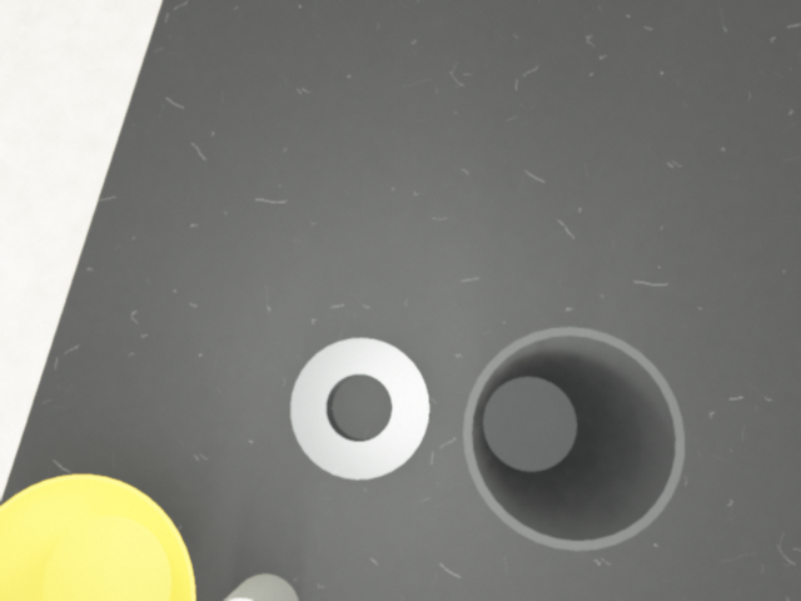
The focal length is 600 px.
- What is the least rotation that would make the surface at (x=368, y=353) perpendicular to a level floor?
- 90 deg
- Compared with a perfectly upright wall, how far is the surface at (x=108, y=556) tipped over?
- 90 deg
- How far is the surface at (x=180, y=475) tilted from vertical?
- 90 deg
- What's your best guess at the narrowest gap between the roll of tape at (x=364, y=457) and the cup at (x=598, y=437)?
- 2.2 cm
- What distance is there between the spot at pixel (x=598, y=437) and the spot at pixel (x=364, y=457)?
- 10.6 cm
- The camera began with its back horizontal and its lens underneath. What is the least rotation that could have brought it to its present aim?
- 10 deg
